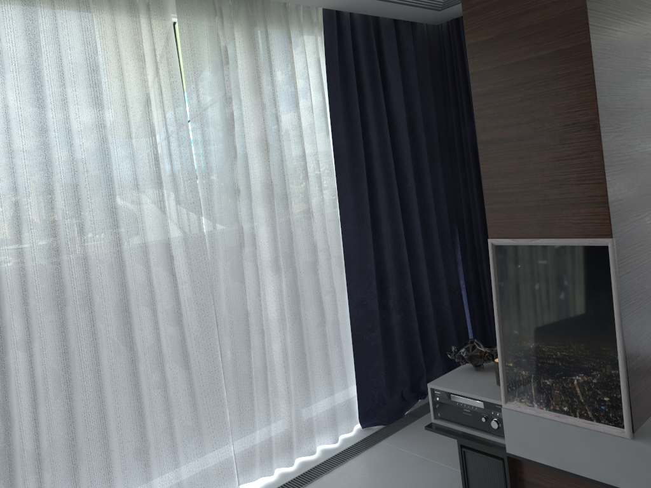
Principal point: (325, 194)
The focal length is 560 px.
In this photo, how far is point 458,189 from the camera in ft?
13.6

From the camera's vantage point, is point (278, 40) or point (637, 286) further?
point (278, 40)

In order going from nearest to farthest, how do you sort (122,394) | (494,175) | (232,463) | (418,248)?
1. (494,175)
2. (122,394)
3. (232,463)
4. (418,248)

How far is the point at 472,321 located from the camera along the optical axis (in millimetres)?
4167

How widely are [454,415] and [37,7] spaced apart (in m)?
2.55

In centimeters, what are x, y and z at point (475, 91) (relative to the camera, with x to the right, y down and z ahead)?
(62, -42, 232)

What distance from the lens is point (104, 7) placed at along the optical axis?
256 cm

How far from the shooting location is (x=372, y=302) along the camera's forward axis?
11.4ft

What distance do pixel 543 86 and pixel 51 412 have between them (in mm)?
2354

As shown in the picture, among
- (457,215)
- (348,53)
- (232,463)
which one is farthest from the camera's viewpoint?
(457,215)

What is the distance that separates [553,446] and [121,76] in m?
2.39

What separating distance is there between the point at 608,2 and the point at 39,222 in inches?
94.0

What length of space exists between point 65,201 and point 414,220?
2.20 meters

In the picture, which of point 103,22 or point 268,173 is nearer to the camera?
point 103,22

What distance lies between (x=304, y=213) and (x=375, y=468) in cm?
141

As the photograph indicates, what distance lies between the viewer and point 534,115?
2141 millimetres

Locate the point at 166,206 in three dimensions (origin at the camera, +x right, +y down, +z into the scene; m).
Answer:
(-0.75, 0.06, 2.64)

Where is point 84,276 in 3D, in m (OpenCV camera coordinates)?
(-1.03, 0.35, 2.40)

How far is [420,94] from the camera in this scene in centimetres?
402

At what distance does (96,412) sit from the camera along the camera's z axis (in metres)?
2.40

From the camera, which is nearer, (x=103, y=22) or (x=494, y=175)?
(x=494, y=175)

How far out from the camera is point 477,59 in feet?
7.55

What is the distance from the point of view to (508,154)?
7.35ft
